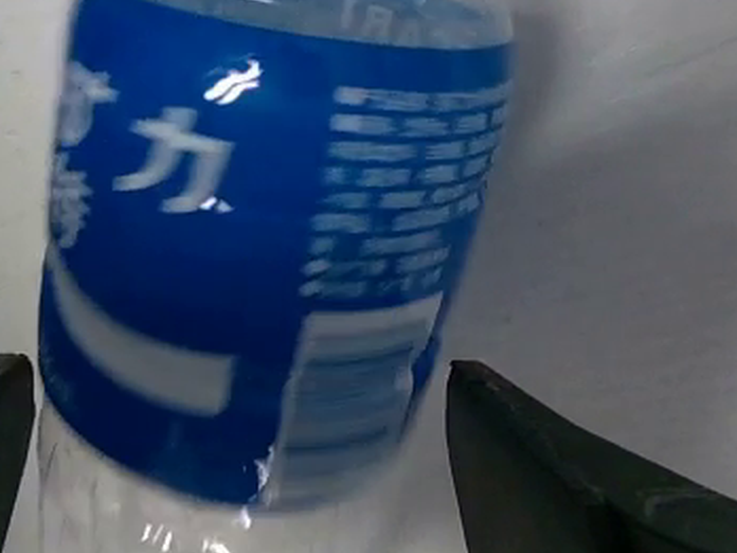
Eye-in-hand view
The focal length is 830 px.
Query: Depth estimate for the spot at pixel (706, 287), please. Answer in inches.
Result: 5.9 in
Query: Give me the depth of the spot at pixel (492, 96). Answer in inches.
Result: 4.2 in
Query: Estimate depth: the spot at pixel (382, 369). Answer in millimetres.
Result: 113 mm
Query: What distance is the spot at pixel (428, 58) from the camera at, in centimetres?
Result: 9.7 cm
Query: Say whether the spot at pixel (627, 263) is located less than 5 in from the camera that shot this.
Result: nope
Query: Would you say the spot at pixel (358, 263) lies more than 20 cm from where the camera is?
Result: nope
